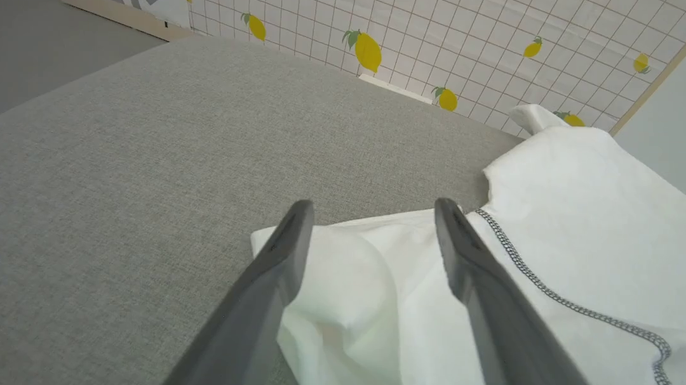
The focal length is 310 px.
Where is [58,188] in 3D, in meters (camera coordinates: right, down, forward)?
(-0.177, -0.003, 0.199)

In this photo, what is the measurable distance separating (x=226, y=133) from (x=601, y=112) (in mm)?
908

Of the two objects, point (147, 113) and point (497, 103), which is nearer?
point (147, 113)

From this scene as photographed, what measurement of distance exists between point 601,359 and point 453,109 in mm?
803

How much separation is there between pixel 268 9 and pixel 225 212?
86.6cm

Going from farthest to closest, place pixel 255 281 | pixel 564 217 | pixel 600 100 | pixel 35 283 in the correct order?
pixel 600 100
pixel 564 217
pixel 35 283
pixel 255 281

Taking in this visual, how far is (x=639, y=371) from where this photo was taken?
16.6cm

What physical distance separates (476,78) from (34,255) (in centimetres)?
88.4

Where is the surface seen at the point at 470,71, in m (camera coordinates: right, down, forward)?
(0.337, -0.321, 0.795)

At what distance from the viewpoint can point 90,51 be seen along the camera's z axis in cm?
96.9

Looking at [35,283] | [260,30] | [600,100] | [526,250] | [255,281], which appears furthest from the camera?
[260,30]

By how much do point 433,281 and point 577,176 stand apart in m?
0.211

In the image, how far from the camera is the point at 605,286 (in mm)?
210

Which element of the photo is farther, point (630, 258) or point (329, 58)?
point (329, 58)

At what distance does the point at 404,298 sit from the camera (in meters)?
0.172

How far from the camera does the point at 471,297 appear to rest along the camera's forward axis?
0.077 m

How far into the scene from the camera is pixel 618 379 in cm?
16.2

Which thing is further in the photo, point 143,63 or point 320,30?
point 320,30

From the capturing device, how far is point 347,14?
81.4cm

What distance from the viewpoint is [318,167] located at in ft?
0.818

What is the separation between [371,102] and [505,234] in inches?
7.90

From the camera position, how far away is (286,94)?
1.062 ft

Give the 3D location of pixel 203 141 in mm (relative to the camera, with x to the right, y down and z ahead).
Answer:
(-109, -40, 251)
